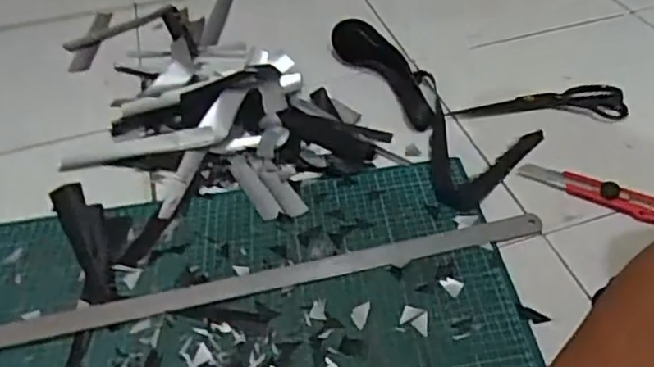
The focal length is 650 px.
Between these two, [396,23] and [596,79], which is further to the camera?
[396,23]

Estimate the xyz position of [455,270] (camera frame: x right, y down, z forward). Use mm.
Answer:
(133, 90, 663)

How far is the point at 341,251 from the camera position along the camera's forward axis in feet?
2.293

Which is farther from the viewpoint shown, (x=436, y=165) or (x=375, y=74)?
(x=375, y=74)

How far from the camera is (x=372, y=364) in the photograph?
59.9 centimetres

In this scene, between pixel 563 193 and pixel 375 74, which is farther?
pixel 375 74

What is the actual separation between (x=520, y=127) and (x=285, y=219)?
0.336 metres

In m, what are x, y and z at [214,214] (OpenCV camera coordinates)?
(-0.129, 0.035, 0.780)

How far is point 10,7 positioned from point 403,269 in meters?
1.053

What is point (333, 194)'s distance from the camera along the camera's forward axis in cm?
78.1

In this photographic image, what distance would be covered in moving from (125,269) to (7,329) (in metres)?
0.119

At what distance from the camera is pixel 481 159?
797 millimetres

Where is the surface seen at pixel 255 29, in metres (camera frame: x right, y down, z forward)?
(-0.132, -0.292, 1.233)

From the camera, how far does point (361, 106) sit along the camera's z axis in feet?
2.951

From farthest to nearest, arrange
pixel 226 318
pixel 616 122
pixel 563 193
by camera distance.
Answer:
1. pixel 616 122
2. pixel 563 193
3. pixel 226 318

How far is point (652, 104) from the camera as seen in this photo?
2.703 feet

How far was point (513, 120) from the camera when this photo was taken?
2.787ft

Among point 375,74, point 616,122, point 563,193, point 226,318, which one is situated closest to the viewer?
point 226,318

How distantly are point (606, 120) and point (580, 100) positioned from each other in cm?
4.7

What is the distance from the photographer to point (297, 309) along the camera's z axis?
2.154 feet

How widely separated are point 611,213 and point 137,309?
51.4 cm

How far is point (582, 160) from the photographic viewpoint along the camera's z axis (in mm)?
775

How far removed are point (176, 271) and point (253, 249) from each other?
0.083 meters
